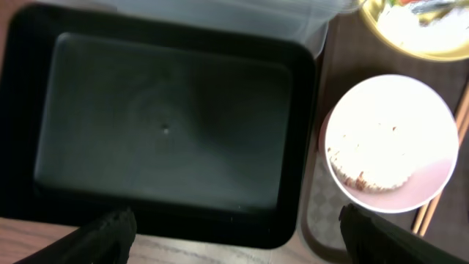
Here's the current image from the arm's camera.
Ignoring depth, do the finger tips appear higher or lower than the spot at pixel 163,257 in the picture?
higher
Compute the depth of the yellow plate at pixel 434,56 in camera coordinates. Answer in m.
0.245 m
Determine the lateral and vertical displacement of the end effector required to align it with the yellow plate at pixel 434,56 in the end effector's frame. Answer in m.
right by 0.206 m / up by 0.036 m
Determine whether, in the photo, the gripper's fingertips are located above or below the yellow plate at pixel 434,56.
below
